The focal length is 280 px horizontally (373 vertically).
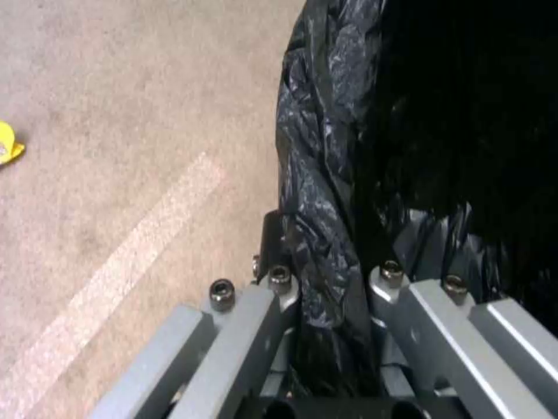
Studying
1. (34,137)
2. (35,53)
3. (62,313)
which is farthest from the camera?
(35,53)

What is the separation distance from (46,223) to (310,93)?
1.262 feet

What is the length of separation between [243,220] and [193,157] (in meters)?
0.099

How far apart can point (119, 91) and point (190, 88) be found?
10.7 centimetres

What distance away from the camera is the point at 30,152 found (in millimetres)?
389

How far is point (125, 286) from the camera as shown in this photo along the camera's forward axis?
0.327 m

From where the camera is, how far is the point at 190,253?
33.6cm

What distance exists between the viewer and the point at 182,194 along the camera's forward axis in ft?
1.183

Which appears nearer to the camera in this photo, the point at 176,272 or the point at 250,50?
the point at 176,272

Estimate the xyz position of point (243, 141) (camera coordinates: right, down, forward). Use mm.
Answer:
(-48, -73, 383)

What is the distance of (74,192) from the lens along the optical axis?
1.206 ft

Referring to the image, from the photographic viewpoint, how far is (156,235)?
0.345 m

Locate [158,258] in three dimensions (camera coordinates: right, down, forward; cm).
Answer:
(-14.2, 3.9, 33.6)

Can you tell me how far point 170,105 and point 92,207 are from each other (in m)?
0.145

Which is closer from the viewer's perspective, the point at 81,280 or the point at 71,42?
the point at 81,280

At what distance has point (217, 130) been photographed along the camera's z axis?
39.0cm

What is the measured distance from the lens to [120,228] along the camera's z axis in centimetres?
34.9
